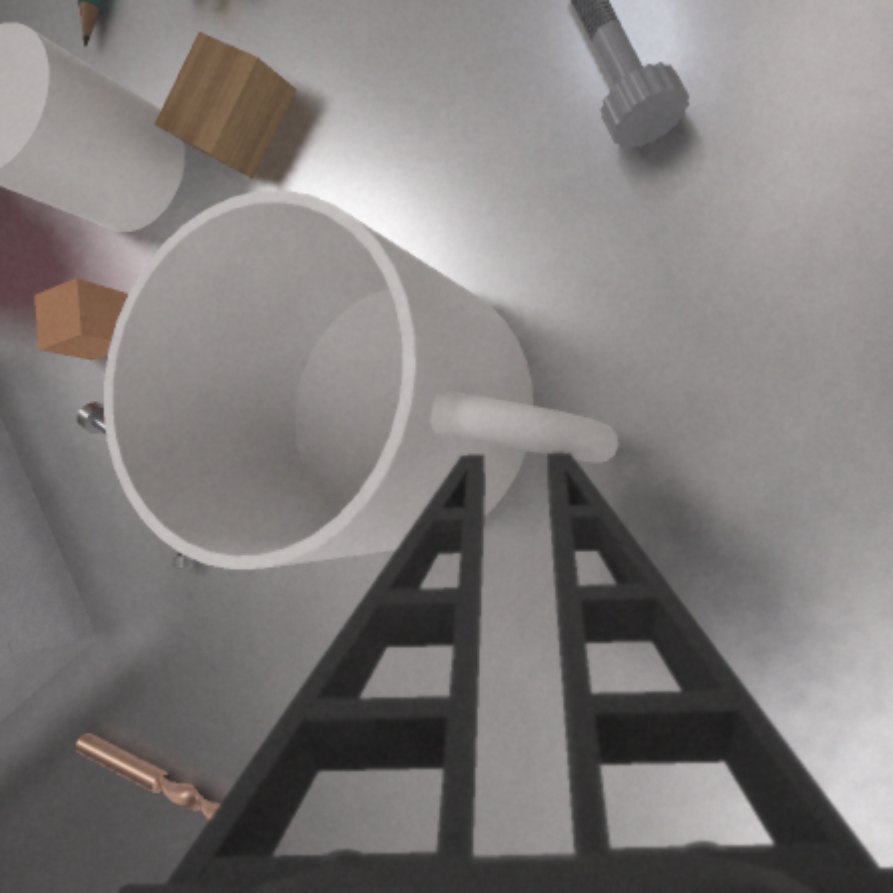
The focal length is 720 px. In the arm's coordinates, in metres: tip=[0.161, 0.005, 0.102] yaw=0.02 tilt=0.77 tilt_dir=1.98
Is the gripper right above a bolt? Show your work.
Bolt: pixel (638, 90)
Going straight down, the gripper lands at: (589, 475)
Error right in the picture ≈ 0.024 m
Error up in the picture ≈ 0.105 m
Picture right, in the arm's axes = (cos(yaw), sin(yaw)) = (cos(0.02), sin(0.02)) = (1.000, 0.020)
Picture up, in the arm's axes = (-sin(yaw), cos(yaw)) = (-0.020, 1.000)
Move = error right · picture right + error up · picture up = 0.024 · (1.000, 0.020) + 0.105 · (-0.020, 1.000) = (0.022, 0.105) m
New position = tip + move = (0.161, 0.005) + (0.022, 0.105) = (0.183, 0.110) m
Distance to move = √(0.022² + 0.105²) = 0.107 m
Lined up (within 0.02 m)? 0.107 ≥ 0.02, so no
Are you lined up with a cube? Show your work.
Cube: pixel (78, 318)
Going straight down, the gripper lands at: (589, 475)
Error right in the picture ≈ -0.186 m
Error up in the picture ≈ 0.064 m
Picture right, in the arm's axes = (cos(yaw), sin(yaw)) = (cos(0.02), sin(0.02)) = (1.000, 0.020)
Picture up, in the arm's axes = (-sin(yaw), cos(yaw)) = (-0.020, 1.000)
Move = error right · picture right + error up · picture up = -0.186 · (1.000, 0.020) + 0.064 · (-0.020, 1.000) = (-0.187, 0.060) m
New position = tip + move = (0.161, 0.005) + (-0.187, 0.060) = (-0.026, 0.065) m
Distance to move = √((-0.187)² + 0.060²) = 0.196 m
Lined up (within 0.02 m)? 0.196 ≥ 0.02, so no
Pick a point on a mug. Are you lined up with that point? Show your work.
Mug: pixel (310, 386)
Going straight down, the gripper lands at: (589, 475)
Error right in the picture ≈ -0.096 m
Error up in the picture ≈ 0.034 m
Picture right, in the arm's axes = (cos(yaw), sin(yaw)) = (cos(0.02), sin(0.02)) = (1.000, 0.020)
Picture up, in the arm's axes = (-sin(yaw), cos(yaw)) = (-0.020, 1.000)
Move = error right · picture right + error up · picture up = -0.096 · (1.000, 0.020) + 0.034 · (-0.020, 1.000) = (-0.097, 0.032) m
New position = tip + move = (0.161, 0.005) + (-0.097, 0.032) = (0.064, 0.037) m
Distance to move = √((-0.097)² + 0.032²) = 0.102 m
Lined up (within 0.02 m)? 0.102 ≥ 0.02, so no
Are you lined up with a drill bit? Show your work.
Drill bit: pixel (142, 774)
Going straight down, the gripper lands at: (589, 475)
Error right in the picture ≈ -0.163 m
Error up in the picture ≈ -0.099 m
Picture right, in the arm's axes = (cos(yaw), sin(yaw)) = (cos(0.02), sin(0.02)) = (1.000, 0.020)
Picture up, in the arm's axes = (-sin(yaw), cos(yaw)) = (-0.020, 1.000)
Move = error right · picture right + error up · picture up = -0.163 · (1.000, 0.020) + (-0.099) · (-0.020, 1.000) = (-0.161, -0.102) m
New position = tip + move = (0.161, 0.005) + (-0.161, -0.102) = (0.000, -0.097) m
Distance to move = √((-0.161)² + (-0.102)²) = 0.191 m
Lined up (within 0.02 m)? 0.191 ≥ 0.02, so no
